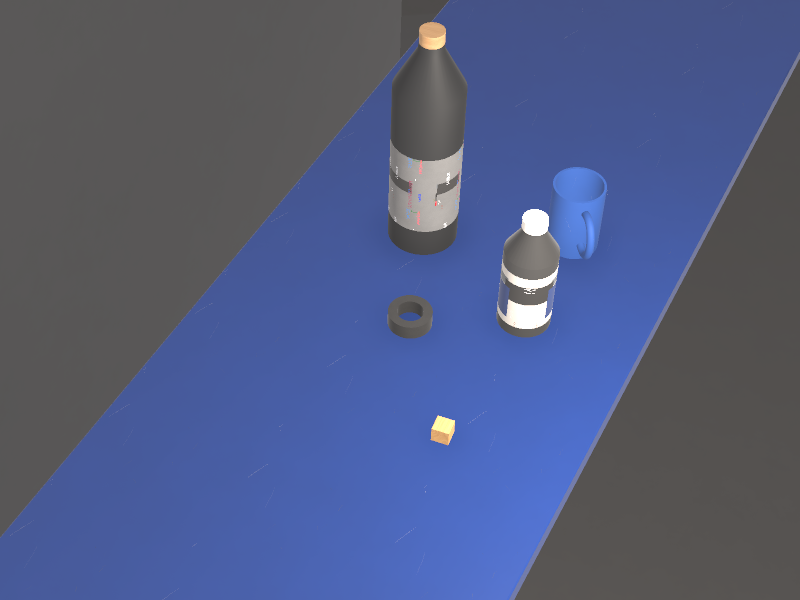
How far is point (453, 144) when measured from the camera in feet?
5.820

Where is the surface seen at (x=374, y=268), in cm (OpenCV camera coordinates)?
(-3.2, -3.9, 187.0)

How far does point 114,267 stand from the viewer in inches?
87.86

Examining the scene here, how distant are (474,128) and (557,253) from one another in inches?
15.29

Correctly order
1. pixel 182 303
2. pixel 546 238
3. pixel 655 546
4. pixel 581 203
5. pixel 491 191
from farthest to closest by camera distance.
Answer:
pixel 655 546, pixel 182 303, pixel 491 191, pixel 581 203, pixel 546 238

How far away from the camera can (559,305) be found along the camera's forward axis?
1834 millimetres

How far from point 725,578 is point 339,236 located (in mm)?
1165

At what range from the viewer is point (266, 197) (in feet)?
8.692

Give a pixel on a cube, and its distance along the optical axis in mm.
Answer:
(442, 430), 1669 mm

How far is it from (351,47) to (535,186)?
34.76 inches

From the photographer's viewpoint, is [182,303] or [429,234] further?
[182,303]

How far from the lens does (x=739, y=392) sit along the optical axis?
298.3 centimetres

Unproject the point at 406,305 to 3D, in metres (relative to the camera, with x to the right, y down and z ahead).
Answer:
(0.008, 0.007, 1.810)

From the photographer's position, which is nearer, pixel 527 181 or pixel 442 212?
pixel 442 212

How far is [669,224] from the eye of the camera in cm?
193.9

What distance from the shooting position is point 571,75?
214.8cm

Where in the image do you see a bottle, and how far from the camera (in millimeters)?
[426,146], 1760 millimeters

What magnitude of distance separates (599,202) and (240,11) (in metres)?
0.757

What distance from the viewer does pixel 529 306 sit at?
175.7 cm
